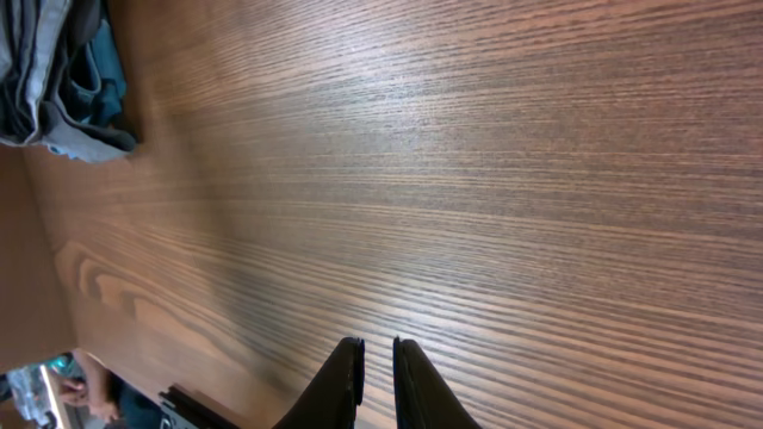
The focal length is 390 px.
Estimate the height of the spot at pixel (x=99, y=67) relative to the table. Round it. It's 2 centimeters up.
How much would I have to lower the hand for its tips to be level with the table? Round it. The drop is 13 centimeters.
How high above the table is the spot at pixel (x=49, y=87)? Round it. It's 7 centimeters up.
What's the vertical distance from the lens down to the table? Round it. It's 20 centimeters up.
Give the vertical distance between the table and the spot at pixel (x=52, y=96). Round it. Its height is 7 centimeters.
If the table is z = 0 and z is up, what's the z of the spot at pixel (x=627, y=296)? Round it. It's 0 centimeters up.
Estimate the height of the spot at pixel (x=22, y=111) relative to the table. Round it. Its height is 8 centimeters.
